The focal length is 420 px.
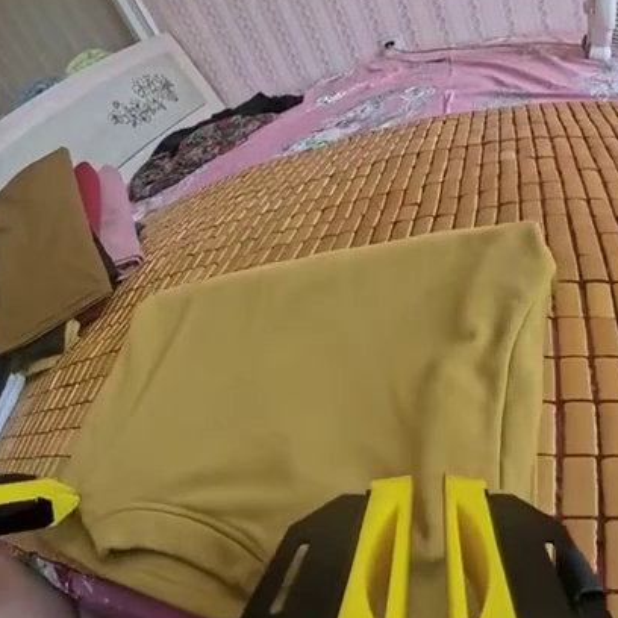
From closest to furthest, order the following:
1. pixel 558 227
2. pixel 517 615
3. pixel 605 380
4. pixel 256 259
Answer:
pixel 517 615 < pixel 605 380 < pixel 558 227 < pixel 256 259

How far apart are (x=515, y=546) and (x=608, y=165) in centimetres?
49.1

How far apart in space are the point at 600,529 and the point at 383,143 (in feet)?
2.17

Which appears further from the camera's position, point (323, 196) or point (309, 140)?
point (309, 140)

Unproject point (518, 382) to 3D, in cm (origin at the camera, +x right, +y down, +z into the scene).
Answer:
(10.5, 3.3, 19.6)

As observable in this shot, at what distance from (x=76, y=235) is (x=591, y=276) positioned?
697 millimetres

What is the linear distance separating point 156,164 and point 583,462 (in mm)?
1417

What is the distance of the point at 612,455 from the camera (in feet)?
0.57

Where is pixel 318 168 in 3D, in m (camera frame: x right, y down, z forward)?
(0.008, -0.231, 0.717)

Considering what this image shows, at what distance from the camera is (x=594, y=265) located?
285mm

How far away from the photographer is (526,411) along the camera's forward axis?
0.19 meters

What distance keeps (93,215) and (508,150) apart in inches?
25.93

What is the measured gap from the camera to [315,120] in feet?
3.48

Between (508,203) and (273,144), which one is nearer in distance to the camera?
(508,203)

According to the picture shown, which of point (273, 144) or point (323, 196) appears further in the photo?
point (273, 144)

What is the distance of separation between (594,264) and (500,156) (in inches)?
10.36

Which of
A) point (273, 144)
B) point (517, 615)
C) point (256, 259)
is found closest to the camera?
point (517, 615)

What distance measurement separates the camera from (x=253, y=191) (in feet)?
2.51

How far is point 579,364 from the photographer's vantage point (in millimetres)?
225

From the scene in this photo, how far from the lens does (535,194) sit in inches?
15.68

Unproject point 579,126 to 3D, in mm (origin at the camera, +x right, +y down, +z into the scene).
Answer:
(346, -290, 520)

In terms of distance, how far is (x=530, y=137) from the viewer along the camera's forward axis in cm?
52.2

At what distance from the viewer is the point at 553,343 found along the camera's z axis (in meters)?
0.25
